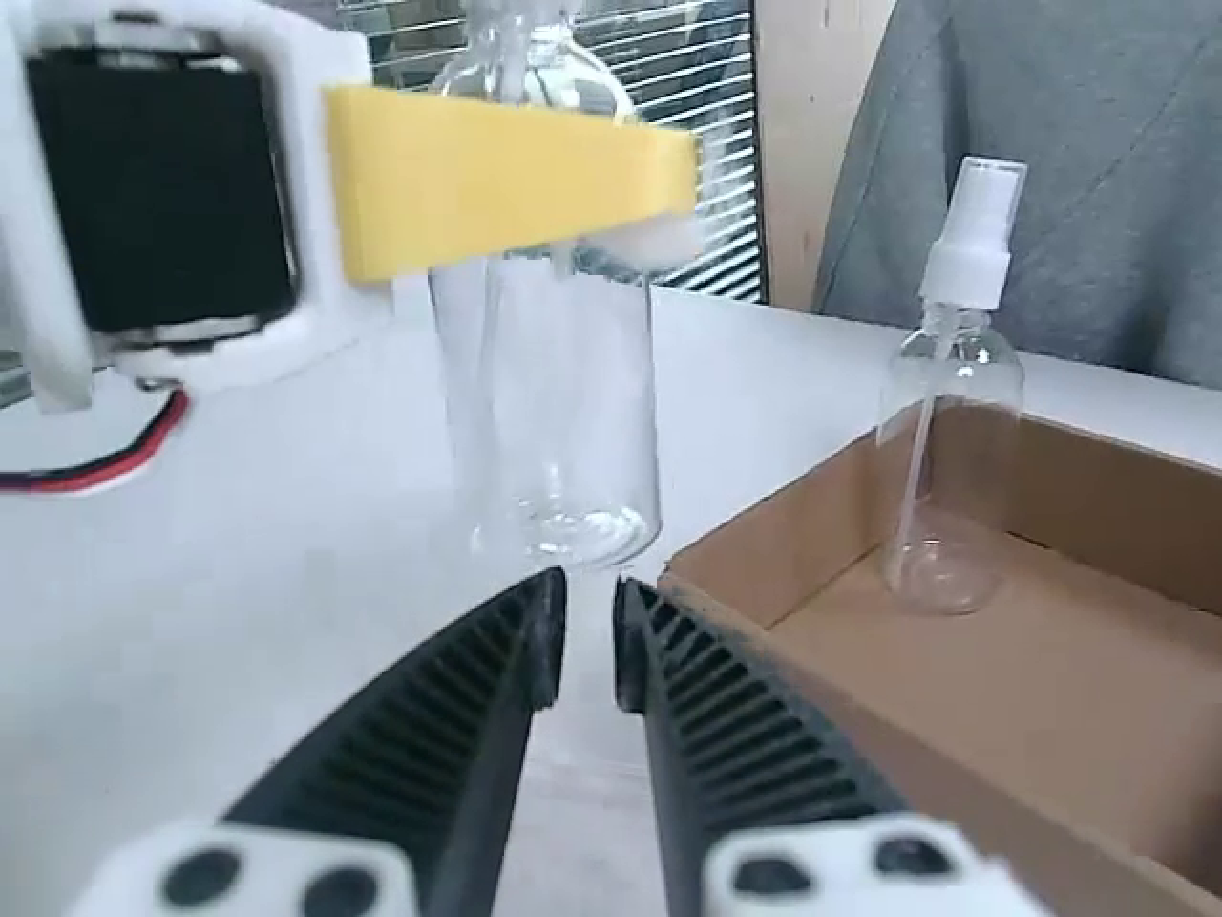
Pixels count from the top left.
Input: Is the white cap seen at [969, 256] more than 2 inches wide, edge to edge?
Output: No.
